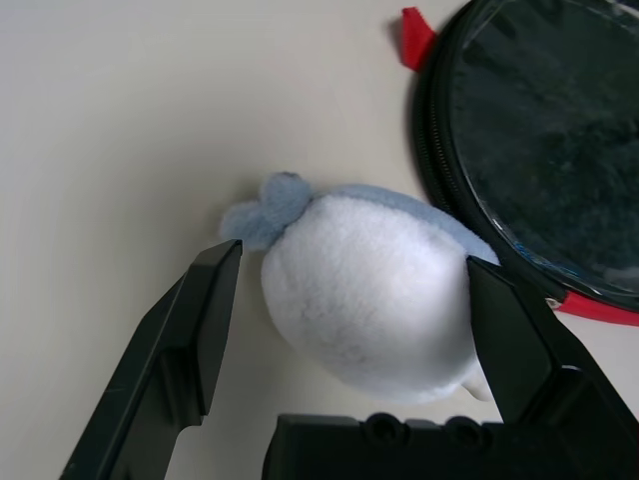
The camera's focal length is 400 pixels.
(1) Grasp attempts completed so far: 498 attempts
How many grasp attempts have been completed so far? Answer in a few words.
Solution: 498 attempts
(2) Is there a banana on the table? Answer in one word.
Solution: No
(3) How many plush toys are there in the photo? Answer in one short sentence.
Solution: There is one plush toy.
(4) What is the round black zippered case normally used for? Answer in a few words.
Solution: Storing or carrying things
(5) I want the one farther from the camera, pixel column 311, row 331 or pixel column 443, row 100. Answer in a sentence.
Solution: Of pixel column 311, row 331 and pixel column 443, row 100, the one with the larger depth is pixel column 443, row 100.
